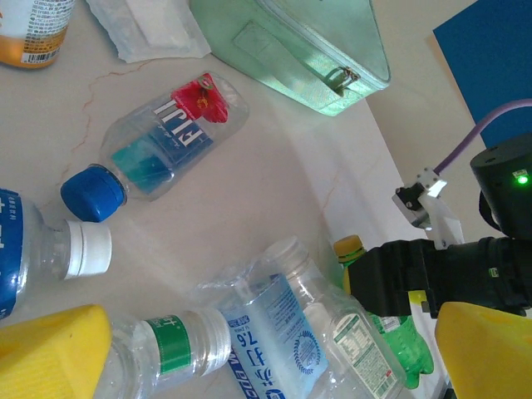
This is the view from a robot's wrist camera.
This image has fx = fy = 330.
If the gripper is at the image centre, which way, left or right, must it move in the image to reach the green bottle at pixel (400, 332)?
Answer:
right
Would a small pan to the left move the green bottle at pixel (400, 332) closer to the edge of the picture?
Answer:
yes
